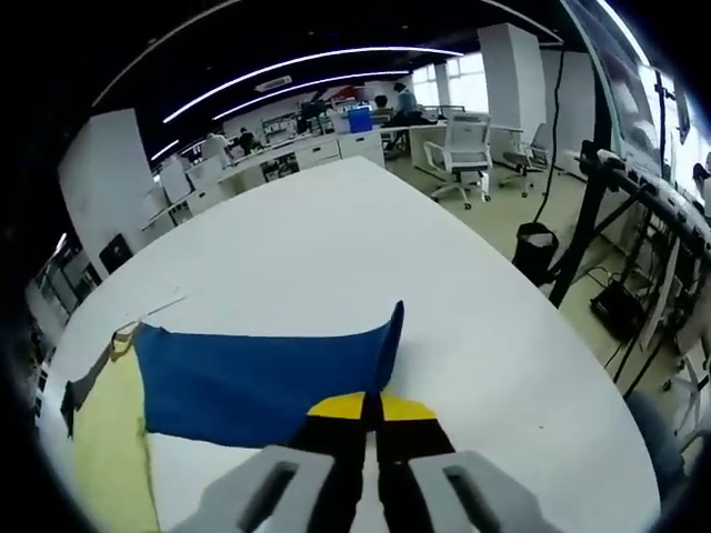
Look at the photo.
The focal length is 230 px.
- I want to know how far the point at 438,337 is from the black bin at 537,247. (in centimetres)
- Taking depth into account, the point at 438,337 and the black bin at 537,247 are 116.4 cm apart.
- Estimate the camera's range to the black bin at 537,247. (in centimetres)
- The camera sees the black bin at 537,247 at a depth of 97.8 cm.
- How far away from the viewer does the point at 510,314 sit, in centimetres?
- The distance from the camera to the point at 510,314 is 19.0 cm.
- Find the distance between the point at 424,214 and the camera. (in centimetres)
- The point at 424,214 lies at roughly 36.0 cm from the camera.
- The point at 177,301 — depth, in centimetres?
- From the lens, the point at 177,301 is about 31.6 cm away.
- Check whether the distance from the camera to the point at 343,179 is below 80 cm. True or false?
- True
